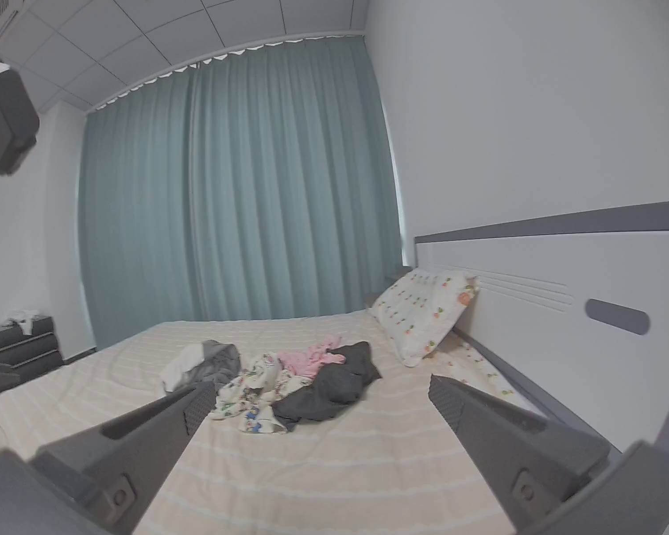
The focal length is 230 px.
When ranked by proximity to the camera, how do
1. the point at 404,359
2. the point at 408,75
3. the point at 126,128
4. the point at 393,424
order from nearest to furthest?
the point at 393,424 → the point at 404,359 → the point at 408,75 → the point at 126,128

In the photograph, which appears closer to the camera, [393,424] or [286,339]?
[393,424]

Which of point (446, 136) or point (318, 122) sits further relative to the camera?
point (318, 122)

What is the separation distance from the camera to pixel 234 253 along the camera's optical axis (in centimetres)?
170.1

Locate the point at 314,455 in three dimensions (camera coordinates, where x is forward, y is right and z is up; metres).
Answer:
(0.402, -0.037, -0.401)

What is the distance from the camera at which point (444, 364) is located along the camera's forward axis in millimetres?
710

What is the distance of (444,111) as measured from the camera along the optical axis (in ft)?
2.757

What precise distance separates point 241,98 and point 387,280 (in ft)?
6.514

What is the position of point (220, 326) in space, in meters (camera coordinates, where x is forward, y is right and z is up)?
(1.371, -0.743, -0.387)

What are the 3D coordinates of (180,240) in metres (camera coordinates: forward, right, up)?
(1.672, -1.291, 0.232)

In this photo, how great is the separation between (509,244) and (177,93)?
8.953 feet

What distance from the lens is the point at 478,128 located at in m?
0.647

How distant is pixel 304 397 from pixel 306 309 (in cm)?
125.6

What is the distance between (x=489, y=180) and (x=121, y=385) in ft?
5.021

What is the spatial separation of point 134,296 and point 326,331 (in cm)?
196.7

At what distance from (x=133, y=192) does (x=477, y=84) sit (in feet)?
8.504

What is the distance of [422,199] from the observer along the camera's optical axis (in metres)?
1.282

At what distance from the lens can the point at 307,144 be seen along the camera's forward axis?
1.666 m

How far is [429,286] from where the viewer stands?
94.8cm

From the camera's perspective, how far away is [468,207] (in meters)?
0.820

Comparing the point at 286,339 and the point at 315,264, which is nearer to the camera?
the point at 286,339

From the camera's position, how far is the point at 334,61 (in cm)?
160.3

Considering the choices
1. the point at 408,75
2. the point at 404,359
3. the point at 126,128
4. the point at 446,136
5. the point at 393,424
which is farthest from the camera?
the point at 126,128
